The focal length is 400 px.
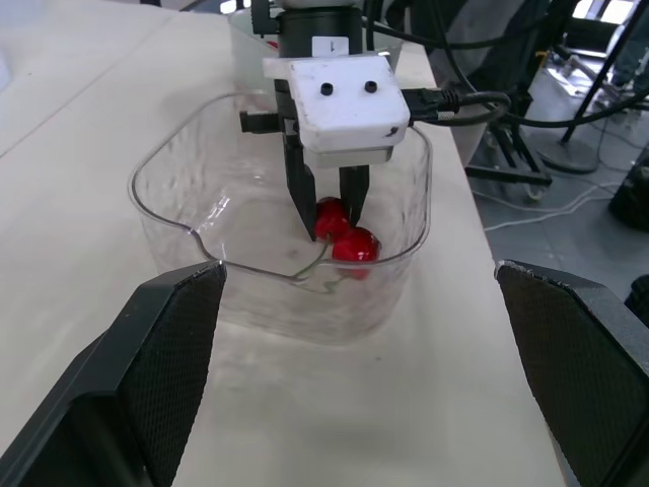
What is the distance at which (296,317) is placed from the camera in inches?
9.07

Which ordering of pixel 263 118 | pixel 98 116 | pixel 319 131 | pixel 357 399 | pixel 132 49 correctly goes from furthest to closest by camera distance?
1. pixel 132 49
2. pixel 98 116
3. pixel 263 118
4. pixel 357 399
5. pixel 319 131

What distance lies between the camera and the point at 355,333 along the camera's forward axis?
0.227 metres

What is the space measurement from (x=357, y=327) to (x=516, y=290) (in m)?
0.144

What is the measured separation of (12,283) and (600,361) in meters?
0.278

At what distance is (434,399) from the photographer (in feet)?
0.667

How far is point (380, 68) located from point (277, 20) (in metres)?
0.075

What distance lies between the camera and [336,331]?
0.227m

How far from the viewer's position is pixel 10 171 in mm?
303

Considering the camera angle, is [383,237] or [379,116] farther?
[383,237]

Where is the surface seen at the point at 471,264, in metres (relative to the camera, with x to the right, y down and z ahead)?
(0.103, 0.016, 0.282)

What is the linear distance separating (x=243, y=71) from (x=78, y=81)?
0.619ft

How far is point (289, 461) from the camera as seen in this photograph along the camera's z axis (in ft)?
0.569

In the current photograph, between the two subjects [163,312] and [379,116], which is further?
[379,116]

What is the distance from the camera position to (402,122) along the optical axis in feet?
0.522

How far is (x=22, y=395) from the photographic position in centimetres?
18.2

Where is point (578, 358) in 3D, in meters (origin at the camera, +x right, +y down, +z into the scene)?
(0.044, 0.020, 0.069)

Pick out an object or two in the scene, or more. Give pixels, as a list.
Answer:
- clear bowl (264, 299)
